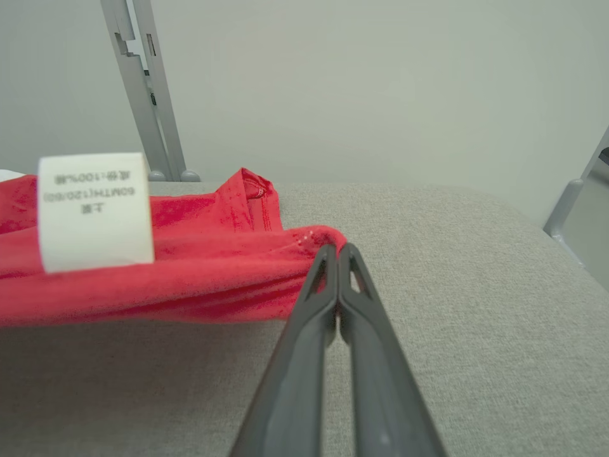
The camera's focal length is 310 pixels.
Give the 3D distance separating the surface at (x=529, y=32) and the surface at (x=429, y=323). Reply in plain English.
Going straight from the surface at (x=529, y=32) to the surface at (x=429, y=323) covers 0.637 m.
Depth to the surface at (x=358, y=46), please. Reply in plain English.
The camera is separated from the surface at (x=358, y=46) by 0.567 m.
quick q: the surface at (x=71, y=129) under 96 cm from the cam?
Yes.
